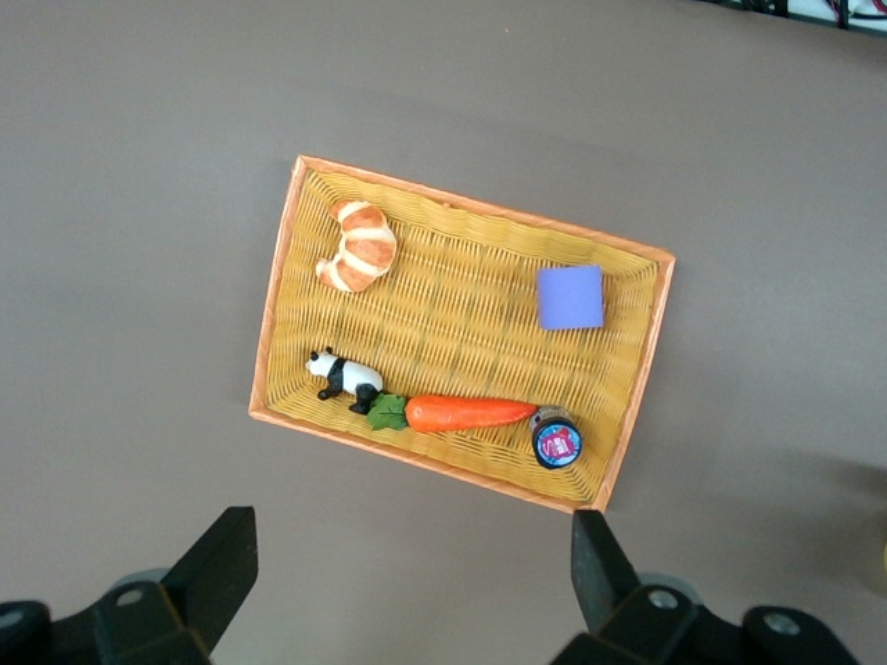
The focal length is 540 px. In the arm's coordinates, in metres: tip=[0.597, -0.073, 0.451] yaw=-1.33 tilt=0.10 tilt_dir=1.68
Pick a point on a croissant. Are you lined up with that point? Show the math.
Croissant: pixel (367, 245)
Where the gripper would land: (479, 363)
Offset right in the image ≈ -0.111 m
Offset up in the image ≈ 0.130 m
Image right, in the arm's axes = (cos(yaw), sin(yaw)) = (cos(-1.33), sin(-1.33)) = (0.238, -0.971)
Image up, in the arm's axes = (-sin(yaw), cos(yaw)) = (0.971, 0.238)
Move = offset right × image right + offset up × image up = -0.111 × (0.238, -0.971) + 0.130 × (0.971, 0.238) = (0.100, 0.139) m
Goal = tip + move = (0.597, -0.073) + (0.100, 0.139) = (0.697, 0.066) m
Length of the move = √(0.100² + 0.139²) = 0.171 m
Lined up (within 0.02 m)? 0.171 ≥ 0.02, so no
